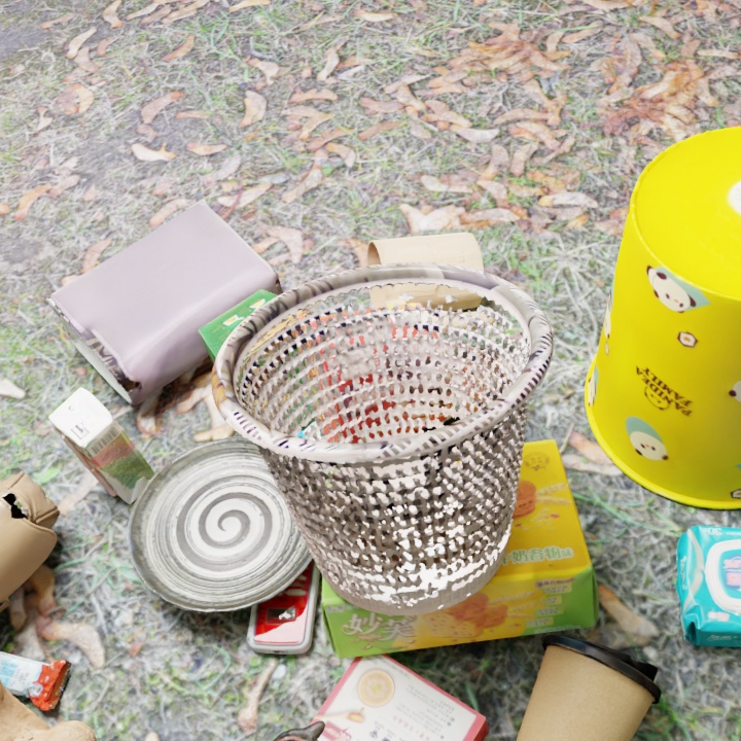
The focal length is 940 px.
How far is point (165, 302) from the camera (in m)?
0.937
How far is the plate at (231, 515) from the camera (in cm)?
84.3
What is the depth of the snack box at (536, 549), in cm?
77.8
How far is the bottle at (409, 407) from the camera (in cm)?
89.8
